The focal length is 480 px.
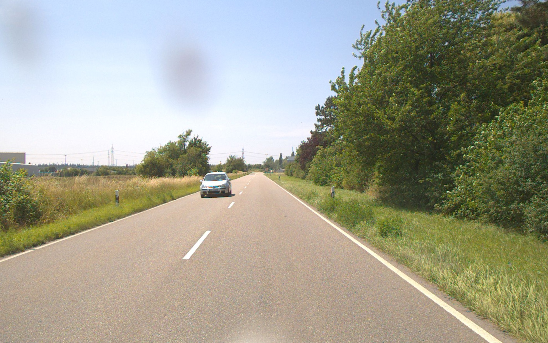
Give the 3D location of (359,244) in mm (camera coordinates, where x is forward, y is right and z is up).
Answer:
(10367, 1833, -1489)

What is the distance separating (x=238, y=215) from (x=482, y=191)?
8.12 metres

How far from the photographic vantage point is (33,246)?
34.9 ft

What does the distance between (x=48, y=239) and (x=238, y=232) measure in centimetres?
457

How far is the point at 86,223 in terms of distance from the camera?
14314mm

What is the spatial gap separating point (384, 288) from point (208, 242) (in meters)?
4.87

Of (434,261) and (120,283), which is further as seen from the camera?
(434,261)

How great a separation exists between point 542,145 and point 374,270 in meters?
6.43

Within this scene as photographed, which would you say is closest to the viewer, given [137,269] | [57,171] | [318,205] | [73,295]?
[73,295]

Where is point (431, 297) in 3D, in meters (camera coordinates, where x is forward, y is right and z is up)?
(5.94, 1.94, -1.48)

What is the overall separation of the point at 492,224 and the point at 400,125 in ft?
23.8

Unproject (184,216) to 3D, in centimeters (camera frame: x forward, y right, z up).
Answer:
(1701, -318, -152)

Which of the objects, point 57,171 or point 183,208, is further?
point 183,208

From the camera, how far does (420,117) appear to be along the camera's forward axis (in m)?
19.8

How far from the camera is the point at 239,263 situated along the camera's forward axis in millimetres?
8157

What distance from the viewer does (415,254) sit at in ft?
26.9

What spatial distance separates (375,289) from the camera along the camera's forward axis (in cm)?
645

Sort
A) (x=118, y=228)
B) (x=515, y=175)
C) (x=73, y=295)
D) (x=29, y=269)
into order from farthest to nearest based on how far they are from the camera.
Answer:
(x=118, y=228) > (x=515, y=175) > (x=29, y=269) > (x=73, y=295)

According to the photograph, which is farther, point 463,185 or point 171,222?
point 463,185

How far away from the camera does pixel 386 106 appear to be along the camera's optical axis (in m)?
20.9

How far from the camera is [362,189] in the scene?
3788cm

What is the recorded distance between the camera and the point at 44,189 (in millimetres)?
16680

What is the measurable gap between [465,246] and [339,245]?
254cm
